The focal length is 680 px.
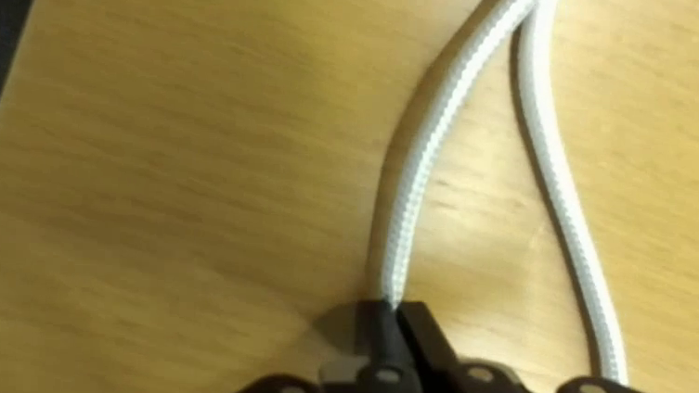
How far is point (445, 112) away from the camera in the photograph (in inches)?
6.64

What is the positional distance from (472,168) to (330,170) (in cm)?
3.5

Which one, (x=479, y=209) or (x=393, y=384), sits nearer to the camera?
(x=393, y=384)

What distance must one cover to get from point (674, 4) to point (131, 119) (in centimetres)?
13.2

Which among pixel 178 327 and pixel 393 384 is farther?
pixel 178 327

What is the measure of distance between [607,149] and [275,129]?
0.269 feet

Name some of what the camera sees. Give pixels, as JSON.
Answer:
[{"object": "white rope", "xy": [442, 107]}]

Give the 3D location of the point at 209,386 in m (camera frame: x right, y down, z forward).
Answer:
(-0.037, 0.051, 0.176)

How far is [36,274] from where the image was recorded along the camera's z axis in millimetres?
167

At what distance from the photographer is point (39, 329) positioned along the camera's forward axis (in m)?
0.169

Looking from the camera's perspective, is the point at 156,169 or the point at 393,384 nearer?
the point at 393,384

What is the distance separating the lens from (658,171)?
180 millimetres

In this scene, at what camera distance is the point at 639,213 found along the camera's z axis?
181 mm

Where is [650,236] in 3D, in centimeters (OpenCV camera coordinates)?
(7.6, 1.1, 18.3)

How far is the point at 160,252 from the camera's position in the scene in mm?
169

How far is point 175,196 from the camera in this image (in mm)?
168

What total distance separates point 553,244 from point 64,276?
4.94 inches

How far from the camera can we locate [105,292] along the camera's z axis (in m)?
0.169
